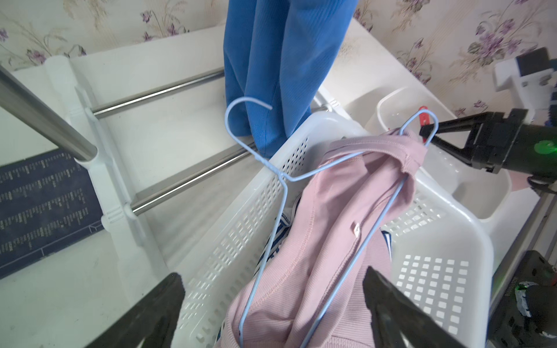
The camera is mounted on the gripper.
**Question:** Could you estimate how far the small white tag at <355, 230> is from the fingertips of the gripper?
**Answer:** 15.7cm

**Question:** What is the lateral distance, with direction, from the gripper tips to the white basket at <479, 250>?
**Answer:** 23.8cm to the right

**Question:** From the fingertips, how far forward (along the gripper axis) is the white basket at <479, 250>?
**Answer:** 10.1cm

